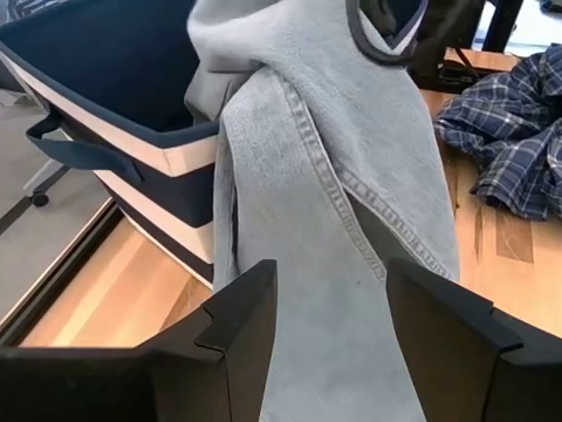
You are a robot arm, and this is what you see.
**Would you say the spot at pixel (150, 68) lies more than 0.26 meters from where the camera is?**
Yes.

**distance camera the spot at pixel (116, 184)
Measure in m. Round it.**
0.41 meters from the camera.

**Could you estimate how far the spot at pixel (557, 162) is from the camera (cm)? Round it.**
It's roughly 47 centimeters from the lens.

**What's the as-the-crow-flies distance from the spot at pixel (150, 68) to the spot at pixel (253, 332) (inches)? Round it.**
Close to 19 inches.

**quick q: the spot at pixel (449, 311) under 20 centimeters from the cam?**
Yes.

